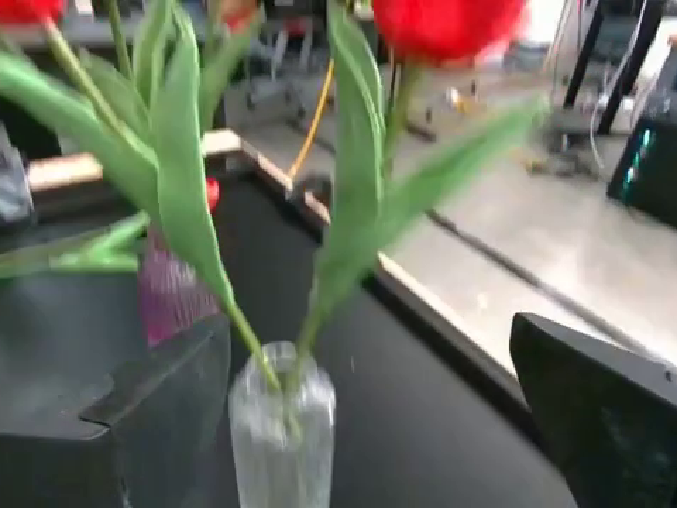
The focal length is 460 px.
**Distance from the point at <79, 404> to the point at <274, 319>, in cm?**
Approximately 38.0 centimetres.

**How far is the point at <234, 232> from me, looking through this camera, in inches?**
About 22.1 inches from the camera.

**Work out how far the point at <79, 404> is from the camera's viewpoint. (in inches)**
Somewhere near 2.5 inches.

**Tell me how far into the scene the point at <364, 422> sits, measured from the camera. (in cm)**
35.6 centimetres, roughly.

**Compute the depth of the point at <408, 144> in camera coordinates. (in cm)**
The camera is 310.9 centimetres from the point at <408, 144>.

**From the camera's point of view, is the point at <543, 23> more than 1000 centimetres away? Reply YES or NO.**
NO.

